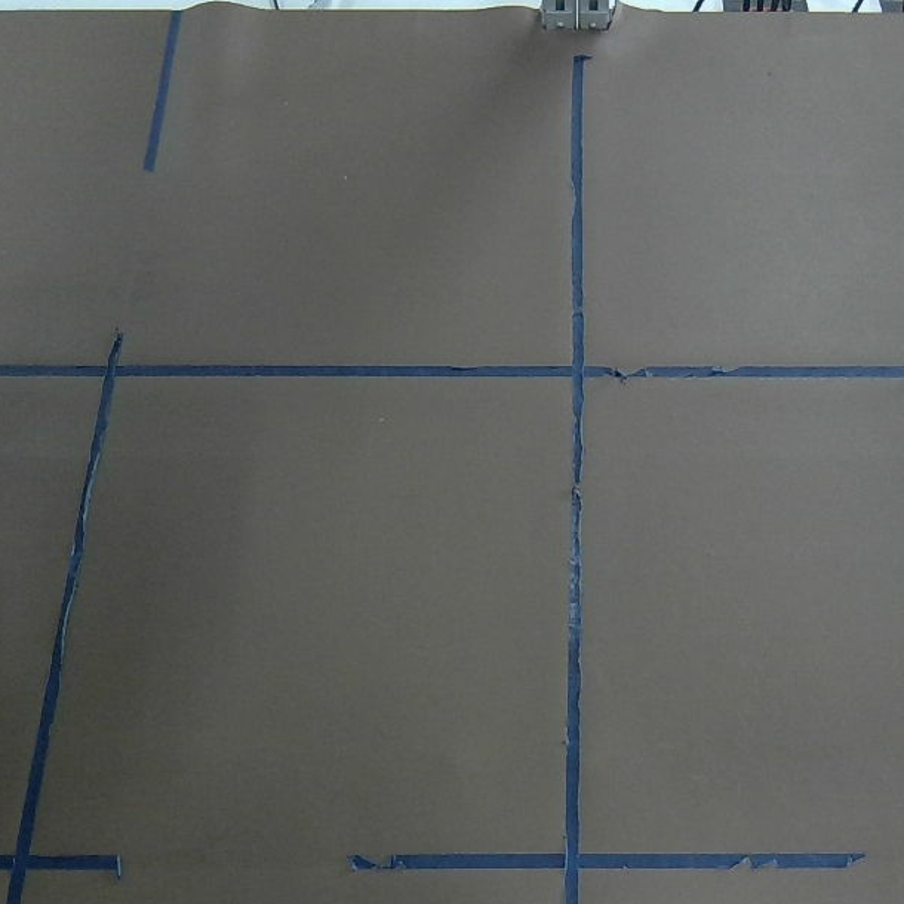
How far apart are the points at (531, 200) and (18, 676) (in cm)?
59.2
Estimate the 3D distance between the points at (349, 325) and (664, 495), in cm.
31.9
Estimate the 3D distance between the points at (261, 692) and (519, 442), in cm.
28.8
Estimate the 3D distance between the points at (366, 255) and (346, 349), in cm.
9.9
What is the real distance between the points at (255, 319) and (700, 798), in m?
0.558
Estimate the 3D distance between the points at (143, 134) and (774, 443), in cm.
66.6
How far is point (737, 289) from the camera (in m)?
0.929
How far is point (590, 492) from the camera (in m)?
0.857
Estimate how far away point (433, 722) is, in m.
0.790
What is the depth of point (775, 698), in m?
0.797
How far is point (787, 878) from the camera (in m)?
0.755
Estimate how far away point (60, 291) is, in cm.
92.8
